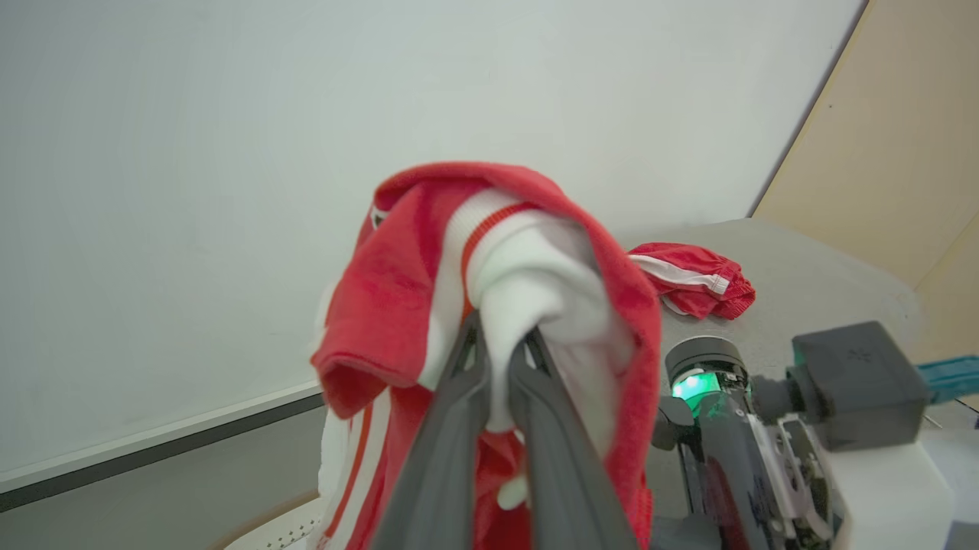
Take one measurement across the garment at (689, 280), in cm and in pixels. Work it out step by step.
Physical size: about 10.0 cm
Opposite edges: (681, 314), (699, 247)
Size in the image = sqrt((699 - 681)^2 + (314 - 247)^2) = 69 px
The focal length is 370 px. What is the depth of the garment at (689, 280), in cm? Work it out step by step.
Distance from the camera = focal length * physical size / size in the image = 370 * 10.0 / 69 = 53.6 cm
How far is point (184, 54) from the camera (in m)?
0.35
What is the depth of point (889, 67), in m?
1.05
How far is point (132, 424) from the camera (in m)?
0.51
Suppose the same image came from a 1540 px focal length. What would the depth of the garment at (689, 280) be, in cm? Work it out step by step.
Distance from the camera = focal length * physical size / size in the image = 1540 * 10.0 / 69 = 223.2 cm
